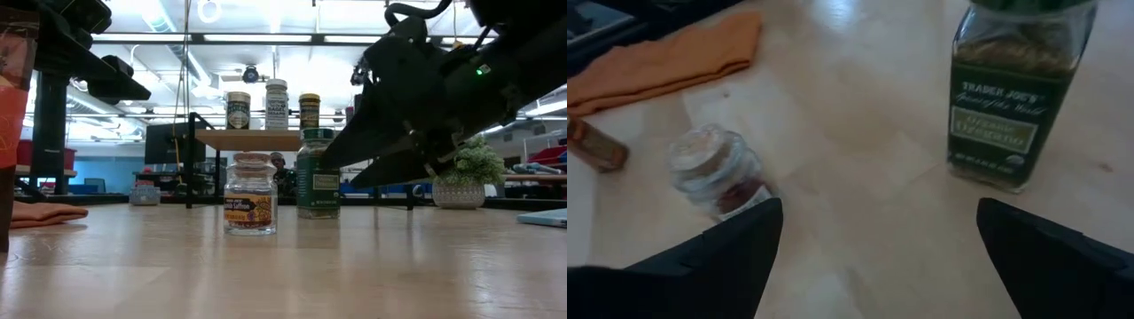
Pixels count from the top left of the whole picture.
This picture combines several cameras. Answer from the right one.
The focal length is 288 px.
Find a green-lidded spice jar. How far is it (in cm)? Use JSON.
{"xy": [1018, 107], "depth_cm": 11.1}
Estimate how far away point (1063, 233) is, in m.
0.074
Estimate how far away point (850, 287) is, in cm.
14.2
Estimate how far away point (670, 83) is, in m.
0.299
